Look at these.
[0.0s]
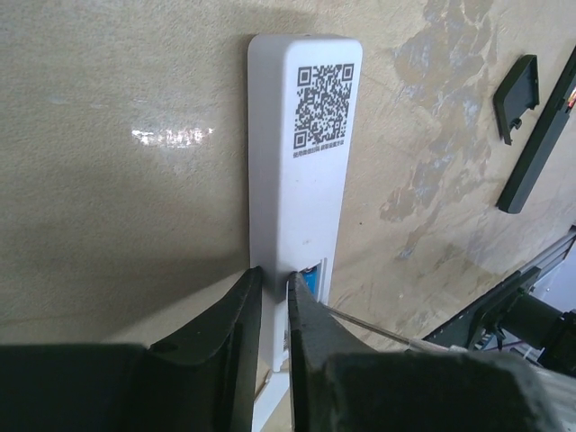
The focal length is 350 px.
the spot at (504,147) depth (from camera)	278 mm
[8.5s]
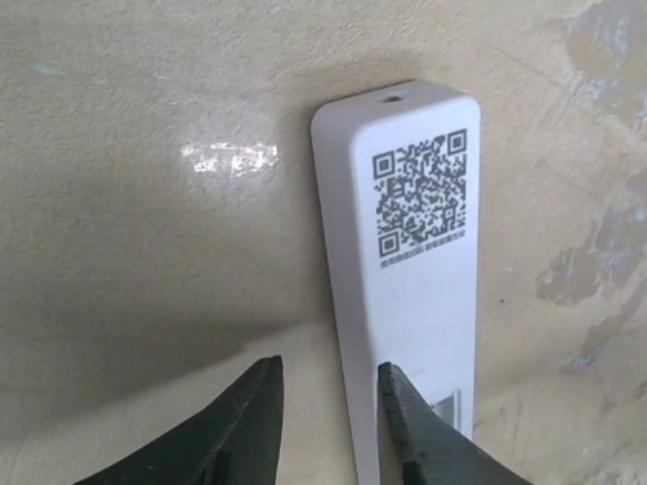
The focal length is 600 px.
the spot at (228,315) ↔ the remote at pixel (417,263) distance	49 mm
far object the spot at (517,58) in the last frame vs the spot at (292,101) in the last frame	the spot at (517,58) in the last frame
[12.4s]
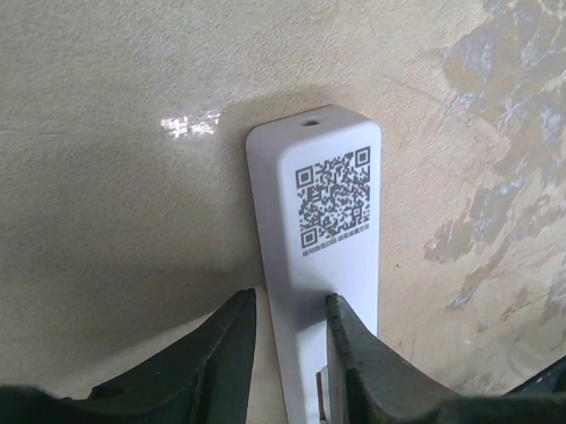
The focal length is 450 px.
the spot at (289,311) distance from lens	141 mm
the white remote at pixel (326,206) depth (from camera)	126 mm
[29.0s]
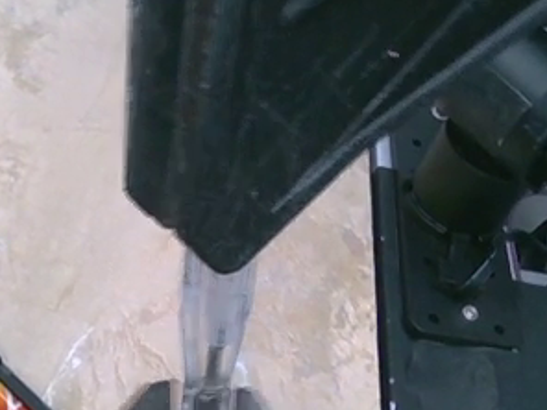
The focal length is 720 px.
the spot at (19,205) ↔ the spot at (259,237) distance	327 mm
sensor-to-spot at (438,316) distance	416 mm
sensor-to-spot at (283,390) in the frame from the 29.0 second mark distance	371 mm
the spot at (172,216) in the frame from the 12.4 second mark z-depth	127 mm
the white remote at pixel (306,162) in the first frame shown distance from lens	120 mm
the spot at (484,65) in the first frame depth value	206 mm
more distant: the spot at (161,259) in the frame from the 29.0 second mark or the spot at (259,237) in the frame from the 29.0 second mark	the spot at (161,259) in the frame from the 29.0 second mark
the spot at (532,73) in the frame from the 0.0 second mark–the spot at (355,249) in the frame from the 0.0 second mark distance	175 mm
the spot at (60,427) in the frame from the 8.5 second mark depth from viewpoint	141 mm
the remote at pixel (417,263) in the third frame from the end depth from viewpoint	143 mm
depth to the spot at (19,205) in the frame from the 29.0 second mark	402 mm
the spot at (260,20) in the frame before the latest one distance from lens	116 mm
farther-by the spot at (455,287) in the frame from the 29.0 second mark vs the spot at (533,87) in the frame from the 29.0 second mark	77 mm
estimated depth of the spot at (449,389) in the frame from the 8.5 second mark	171 mm
